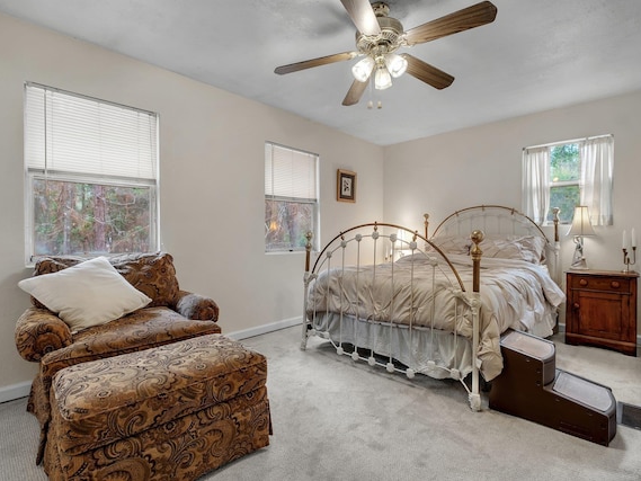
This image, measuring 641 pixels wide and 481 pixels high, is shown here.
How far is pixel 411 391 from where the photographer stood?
7.64 ft

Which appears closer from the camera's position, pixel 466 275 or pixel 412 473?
pixel 412 473

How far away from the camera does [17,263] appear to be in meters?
2.26

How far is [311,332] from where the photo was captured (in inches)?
124

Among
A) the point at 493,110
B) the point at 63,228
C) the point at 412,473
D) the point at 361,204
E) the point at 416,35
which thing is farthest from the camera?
the point at 361,204

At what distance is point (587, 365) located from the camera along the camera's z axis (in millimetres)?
2788

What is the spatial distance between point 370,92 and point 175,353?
2877 mm

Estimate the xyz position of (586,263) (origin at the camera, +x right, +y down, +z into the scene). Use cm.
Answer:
(277, 24, 356)

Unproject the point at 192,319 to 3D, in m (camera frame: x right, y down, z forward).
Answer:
(-0.86, 0.52, 2.25)

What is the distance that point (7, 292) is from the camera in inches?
87.6

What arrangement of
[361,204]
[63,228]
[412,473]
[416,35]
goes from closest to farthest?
[412,473]
[416,35]
[63,228]
[361,204]

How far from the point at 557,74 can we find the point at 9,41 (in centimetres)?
418

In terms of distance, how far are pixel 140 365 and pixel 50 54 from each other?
2.34m

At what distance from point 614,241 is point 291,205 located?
3426 mm

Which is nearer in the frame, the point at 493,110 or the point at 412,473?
the point at 412,473

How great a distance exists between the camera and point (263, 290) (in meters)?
3.71

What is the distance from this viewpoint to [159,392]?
53.1 inches

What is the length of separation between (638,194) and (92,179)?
490 cm

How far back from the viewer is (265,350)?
3118 mm

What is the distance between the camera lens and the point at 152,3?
6.84ft

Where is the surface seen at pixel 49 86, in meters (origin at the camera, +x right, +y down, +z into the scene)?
(-1.91, -1.09, 2.38)

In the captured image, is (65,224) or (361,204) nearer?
(65,224)

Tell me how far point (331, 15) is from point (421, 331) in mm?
2206
